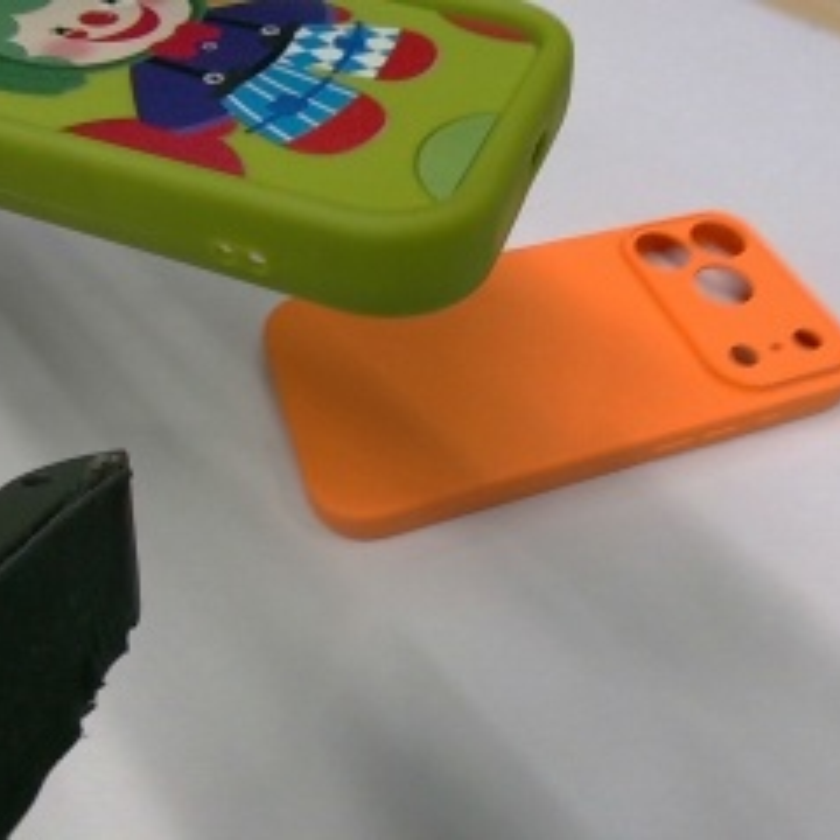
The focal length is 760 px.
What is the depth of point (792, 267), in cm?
23.9
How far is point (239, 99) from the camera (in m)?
0.107
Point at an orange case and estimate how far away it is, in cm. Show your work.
Location: (558, 376)
Edge pixels: (289, 430), (820, 304)
Apparent size = √((820 − 289)² + (430 − 304)²) = 546 px
True size ≈ 14.9 cm
Distance = focal length × true size / apparent size = 760 × 14.9 / 546 = 20.7 cm
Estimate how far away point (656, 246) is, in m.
0.229
